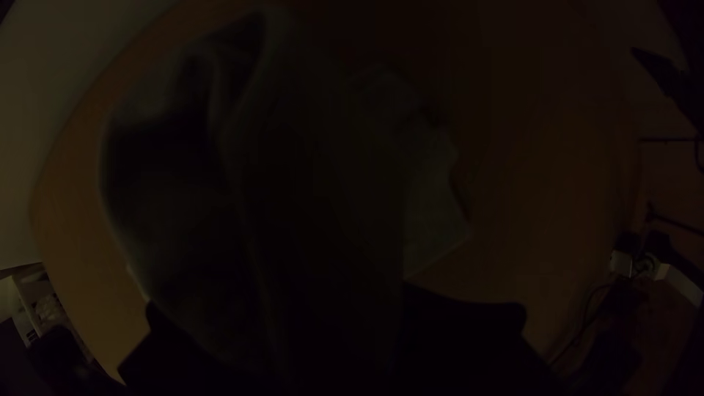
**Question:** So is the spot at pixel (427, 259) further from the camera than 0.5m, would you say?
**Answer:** No

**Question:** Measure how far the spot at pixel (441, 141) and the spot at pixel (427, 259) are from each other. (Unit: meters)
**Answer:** 0.112m

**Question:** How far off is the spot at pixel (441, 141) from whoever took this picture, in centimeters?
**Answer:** 21.9cm

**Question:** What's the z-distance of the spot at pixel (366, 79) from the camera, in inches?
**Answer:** 8.3in

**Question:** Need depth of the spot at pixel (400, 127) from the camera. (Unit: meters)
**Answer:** 0.215m

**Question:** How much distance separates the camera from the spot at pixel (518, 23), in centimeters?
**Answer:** 21.5cm

